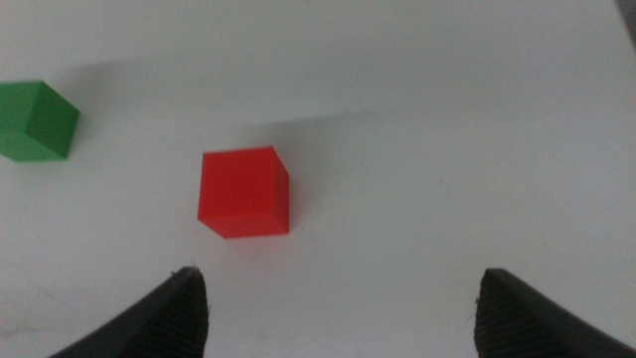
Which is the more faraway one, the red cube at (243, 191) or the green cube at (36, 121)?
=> The farther one is the green cube.
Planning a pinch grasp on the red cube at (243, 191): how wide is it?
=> Somewhere near 0.066 meters.
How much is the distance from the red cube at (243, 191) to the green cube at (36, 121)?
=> About 0.197 meters.
